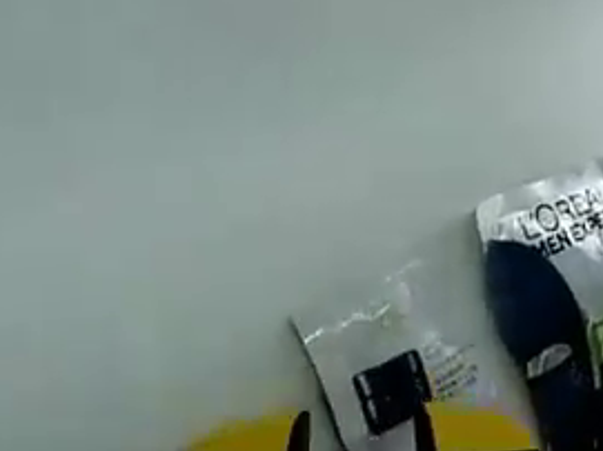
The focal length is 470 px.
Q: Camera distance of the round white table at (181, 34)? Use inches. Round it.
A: 5
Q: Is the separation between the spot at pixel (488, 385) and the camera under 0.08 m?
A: nope
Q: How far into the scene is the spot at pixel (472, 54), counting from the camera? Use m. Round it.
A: 0.18
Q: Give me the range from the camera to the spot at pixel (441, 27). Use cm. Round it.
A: 17
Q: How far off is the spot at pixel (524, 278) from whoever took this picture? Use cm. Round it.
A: 15
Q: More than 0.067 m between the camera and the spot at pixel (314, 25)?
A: yep
